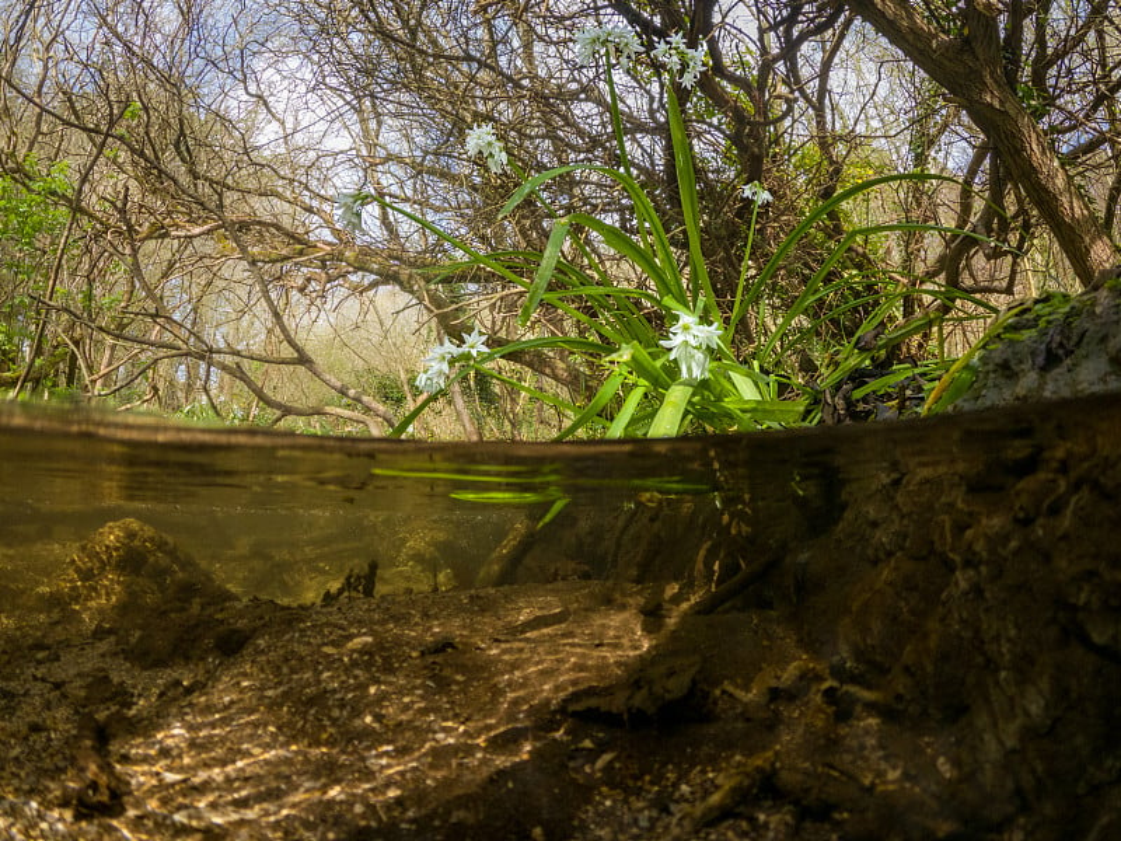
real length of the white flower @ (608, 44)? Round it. approx. 5 centimetres
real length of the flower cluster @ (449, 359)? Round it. approx. 5 centimetres
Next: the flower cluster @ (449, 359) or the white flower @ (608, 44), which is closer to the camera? the flower cluster
